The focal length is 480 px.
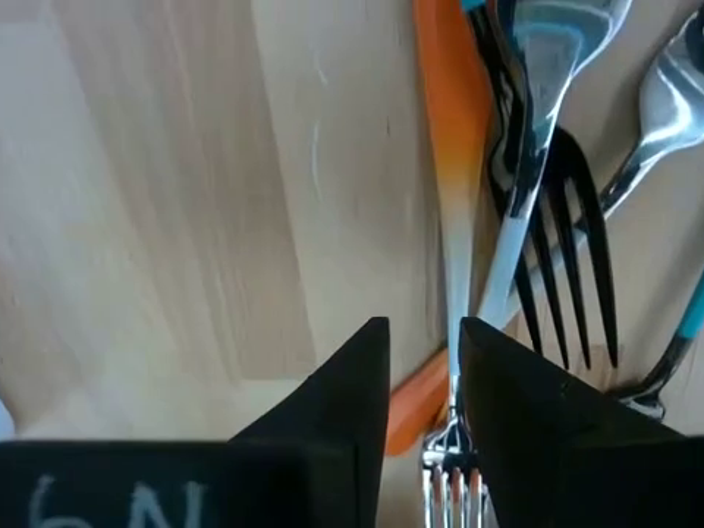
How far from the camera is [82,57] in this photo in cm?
11.3

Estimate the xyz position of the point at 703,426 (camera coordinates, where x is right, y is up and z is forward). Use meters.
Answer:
(0.105, -0.049, 0.135)

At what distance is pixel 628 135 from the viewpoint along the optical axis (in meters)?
0.100

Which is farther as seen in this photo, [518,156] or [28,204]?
[28,204]

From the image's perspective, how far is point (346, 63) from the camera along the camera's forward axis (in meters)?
0.104

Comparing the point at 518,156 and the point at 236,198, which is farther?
the point at 236,198

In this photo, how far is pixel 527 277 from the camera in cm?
11.7

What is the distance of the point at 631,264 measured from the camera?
11.4 centimetres

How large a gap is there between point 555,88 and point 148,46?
88 mm

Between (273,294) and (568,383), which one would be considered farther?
(273,294)

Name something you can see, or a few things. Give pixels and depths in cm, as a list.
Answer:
- dark fork [559, 173]: 10.3 cm
- orange-handled fork [452, 162]: 10.6 cm

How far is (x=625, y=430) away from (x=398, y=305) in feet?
0.251

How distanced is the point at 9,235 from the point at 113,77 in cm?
6.0

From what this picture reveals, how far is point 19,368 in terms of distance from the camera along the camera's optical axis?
167 millimetres

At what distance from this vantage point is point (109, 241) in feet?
0.447

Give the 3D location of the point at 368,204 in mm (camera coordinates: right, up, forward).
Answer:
(4, 15, 119)

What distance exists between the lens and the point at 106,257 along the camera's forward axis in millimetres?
139

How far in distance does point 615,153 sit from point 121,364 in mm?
154
